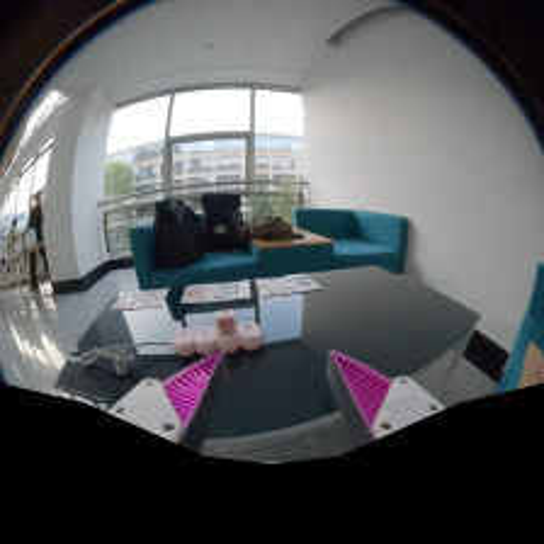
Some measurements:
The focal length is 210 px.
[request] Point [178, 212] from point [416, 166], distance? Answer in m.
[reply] Around 1.65 meters, point to point.
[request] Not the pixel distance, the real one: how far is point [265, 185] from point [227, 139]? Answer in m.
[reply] About 1.00 meters apart.
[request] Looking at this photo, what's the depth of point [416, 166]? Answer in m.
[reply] About 1.14 meters.
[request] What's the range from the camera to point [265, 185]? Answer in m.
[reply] 3.07 meters from the camera.
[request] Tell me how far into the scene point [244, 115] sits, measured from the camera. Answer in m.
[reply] Roughly 2.69 meters from the viewpoint.
